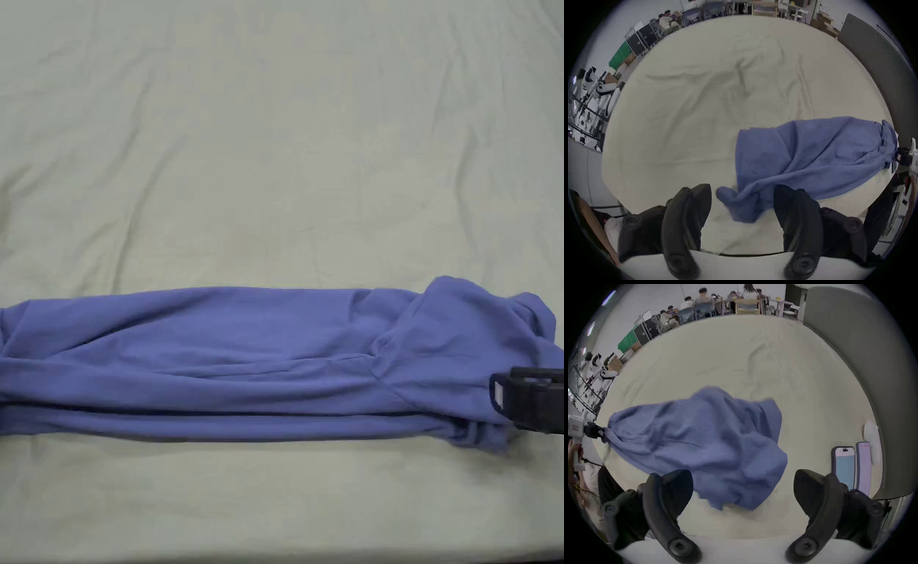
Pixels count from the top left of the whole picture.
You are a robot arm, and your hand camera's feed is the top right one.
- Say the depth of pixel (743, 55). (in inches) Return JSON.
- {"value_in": 9.6}
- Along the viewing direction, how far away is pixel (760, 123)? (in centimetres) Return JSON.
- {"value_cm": 18.6}
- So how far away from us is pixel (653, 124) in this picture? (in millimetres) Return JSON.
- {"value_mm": 207}
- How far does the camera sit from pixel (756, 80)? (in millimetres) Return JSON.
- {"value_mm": 212}
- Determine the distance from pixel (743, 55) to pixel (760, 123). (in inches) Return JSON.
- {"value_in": 9.2}
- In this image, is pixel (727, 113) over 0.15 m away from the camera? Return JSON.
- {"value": true}
